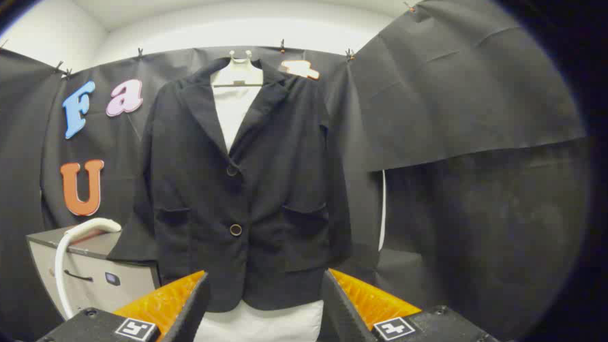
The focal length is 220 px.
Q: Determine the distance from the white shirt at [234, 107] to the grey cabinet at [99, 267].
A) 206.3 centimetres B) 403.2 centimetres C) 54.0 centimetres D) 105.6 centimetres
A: C) 54.0 centimetres
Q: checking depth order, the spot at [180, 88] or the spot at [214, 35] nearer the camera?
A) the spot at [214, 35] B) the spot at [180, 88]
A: B) the spot at [180, 88]
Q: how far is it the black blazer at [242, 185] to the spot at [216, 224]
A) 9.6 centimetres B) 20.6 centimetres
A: A) 9.6 centimetres
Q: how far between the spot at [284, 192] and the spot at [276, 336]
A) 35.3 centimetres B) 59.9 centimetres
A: A) 35.3 centimetres
